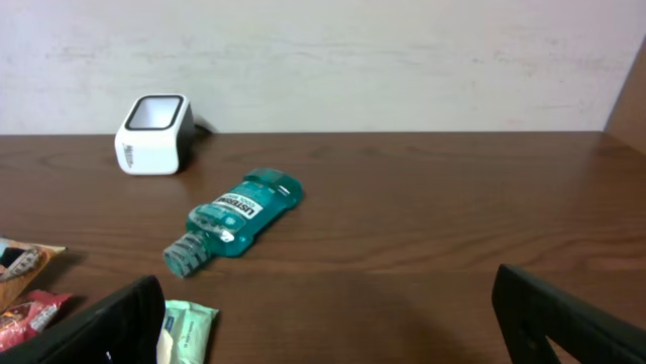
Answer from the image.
To push the snack bag near (25,257) off the nearer of the photo's left and right edges, which side of it do I poke, right or left?
Right.
Relative to the snack bag near (25,257), is the camera's pointing error a rightward one?
Yes.
Which side of centre would the blue bottle near (225,221) appear on in a copy of this photo wrongly mirrored left-to-right once, left or right?
Right.
